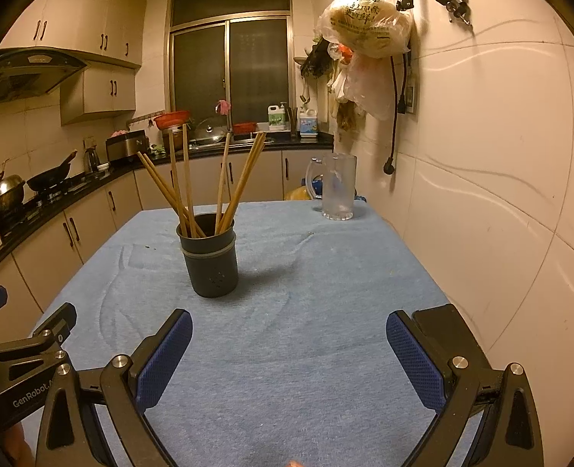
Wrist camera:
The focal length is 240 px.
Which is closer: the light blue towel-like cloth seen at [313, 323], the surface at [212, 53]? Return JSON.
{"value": "light blue towel-like cloth seen at [313, 323]"}
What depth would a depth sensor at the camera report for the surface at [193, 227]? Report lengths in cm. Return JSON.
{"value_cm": 31.6}
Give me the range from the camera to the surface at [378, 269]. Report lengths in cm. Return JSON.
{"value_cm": 37.6}
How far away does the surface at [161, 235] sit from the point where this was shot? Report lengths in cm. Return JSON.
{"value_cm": 50.5}
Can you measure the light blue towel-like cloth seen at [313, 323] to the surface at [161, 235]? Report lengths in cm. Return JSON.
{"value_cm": 41.6}
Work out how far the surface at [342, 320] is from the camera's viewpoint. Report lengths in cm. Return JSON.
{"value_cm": 28.1}
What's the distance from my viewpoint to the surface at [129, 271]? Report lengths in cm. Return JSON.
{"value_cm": 37.4}
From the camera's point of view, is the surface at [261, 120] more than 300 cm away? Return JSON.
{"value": false}
